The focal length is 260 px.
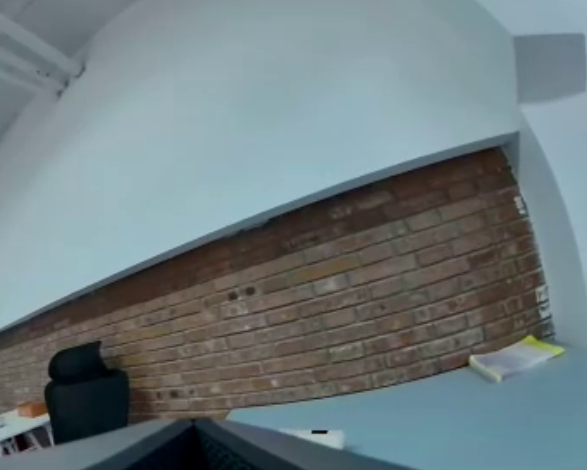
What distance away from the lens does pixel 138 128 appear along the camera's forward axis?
1.020 m

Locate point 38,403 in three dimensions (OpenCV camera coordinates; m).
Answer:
(-1.532, 1.017, 0.861)

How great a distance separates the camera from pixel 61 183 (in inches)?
41.96

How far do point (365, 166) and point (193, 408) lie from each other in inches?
43.67

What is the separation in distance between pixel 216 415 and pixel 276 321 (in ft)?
1.567

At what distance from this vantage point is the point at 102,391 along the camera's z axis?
76.1 centimetres

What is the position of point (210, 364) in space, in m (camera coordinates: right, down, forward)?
(-0.305, 0.508, 0.906)

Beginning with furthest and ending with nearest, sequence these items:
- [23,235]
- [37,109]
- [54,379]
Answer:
[37,109]
[23,235]
[54,379]

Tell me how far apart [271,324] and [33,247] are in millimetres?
1448

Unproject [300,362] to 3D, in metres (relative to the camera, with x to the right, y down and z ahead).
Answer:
(0.044, 0.443, 0.872)

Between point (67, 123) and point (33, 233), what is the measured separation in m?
0.708

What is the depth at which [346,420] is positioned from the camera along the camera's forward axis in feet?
2.143

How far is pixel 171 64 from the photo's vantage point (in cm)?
105.8

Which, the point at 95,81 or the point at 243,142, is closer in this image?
the point at 243,142

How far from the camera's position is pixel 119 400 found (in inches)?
29.65

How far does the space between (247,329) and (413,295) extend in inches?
23.41

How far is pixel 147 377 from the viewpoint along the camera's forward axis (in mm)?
919

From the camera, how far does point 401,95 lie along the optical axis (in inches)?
34.18

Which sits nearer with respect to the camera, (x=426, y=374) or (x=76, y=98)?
(x=426, y=374)

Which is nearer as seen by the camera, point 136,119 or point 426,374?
point 426,374

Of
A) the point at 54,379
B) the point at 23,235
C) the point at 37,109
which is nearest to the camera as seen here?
the point at 54,379

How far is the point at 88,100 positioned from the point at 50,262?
95.7cm

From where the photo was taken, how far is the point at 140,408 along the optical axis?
888 mm
